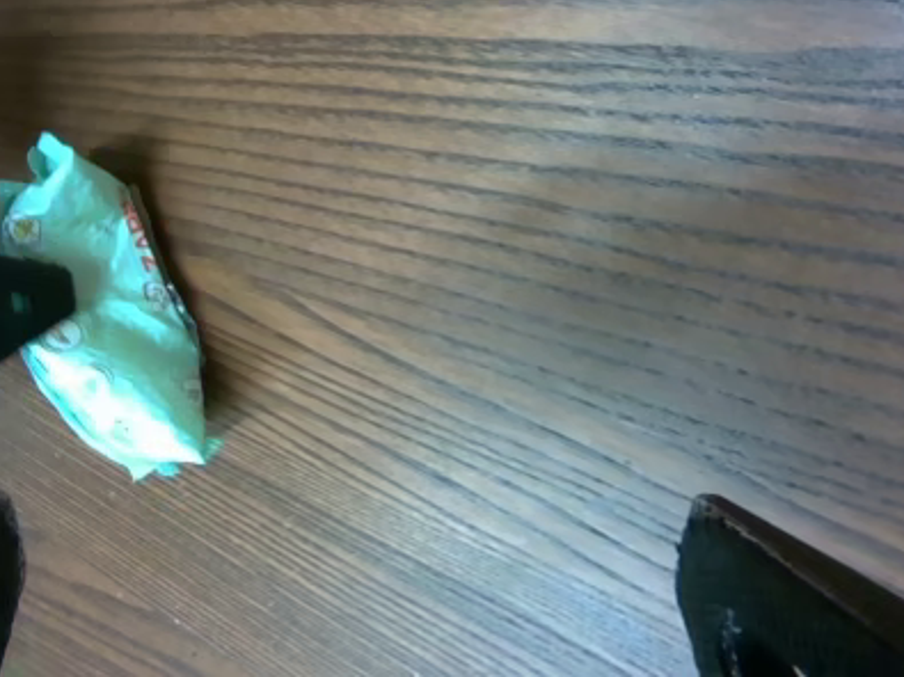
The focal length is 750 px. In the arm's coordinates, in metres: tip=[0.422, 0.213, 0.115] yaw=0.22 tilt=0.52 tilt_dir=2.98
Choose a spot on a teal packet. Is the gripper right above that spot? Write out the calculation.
Teal packet: pixel (115, 360)
Going straight down, the gripper lands at: (562, 298)
Gap right in the image ≈ -0.132 m
Gap up in the image ≈ -0.031 m
Image right, in the arm's axes = (cos(yaw), sin(yaw)) = (cos(0.22), sin(0.22)) = (0.976, 0.218)
Image up, in the arm's axes = (-sin(yaw), cos(yaw)) = (-0.218, 0.976)
Move = gap right × image right + gap up × image up = -0.132 × (0.976, 0.218) + (-0.031) × (-0.218, 0.976) = (-0.122, -0.059) m
New position = tip + move = (0.422, 0.213) + (-0.122, -0.059) = (0.300, 0.154) m
Distance to move = √((-0.122)² + (-0.059)²) = 0.136 m
Lined up (within 0.02 m)? 0.136 ≥ 0.02, so no
